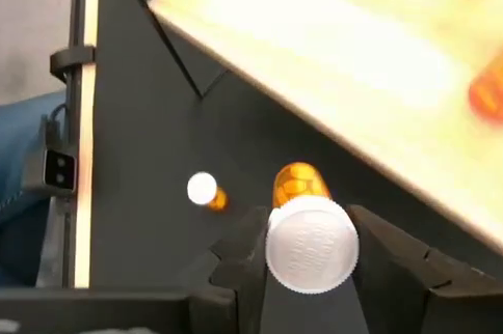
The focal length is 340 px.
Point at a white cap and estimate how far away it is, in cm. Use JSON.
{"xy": [311, 235], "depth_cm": 9.1}
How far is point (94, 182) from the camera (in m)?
0.376
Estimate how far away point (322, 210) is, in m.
0.091
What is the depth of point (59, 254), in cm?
35.8
